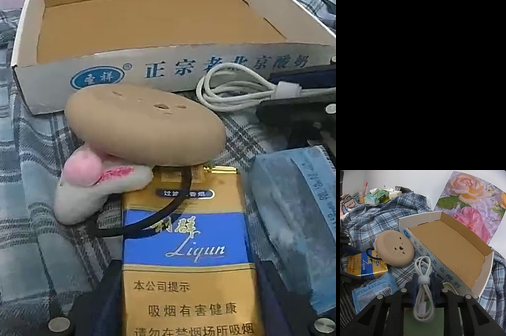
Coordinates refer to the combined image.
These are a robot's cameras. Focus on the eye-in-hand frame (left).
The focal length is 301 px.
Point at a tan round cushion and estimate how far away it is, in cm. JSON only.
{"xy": [143, 126], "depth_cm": 11.7}
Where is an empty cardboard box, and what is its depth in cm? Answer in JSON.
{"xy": [153, 21], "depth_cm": 24.9}
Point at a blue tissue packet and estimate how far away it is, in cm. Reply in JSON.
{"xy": [309, 221], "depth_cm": 12.0}
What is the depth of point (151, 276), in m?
0.107
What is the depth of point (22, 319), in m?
0.102
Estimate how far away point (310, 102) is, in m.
0.147
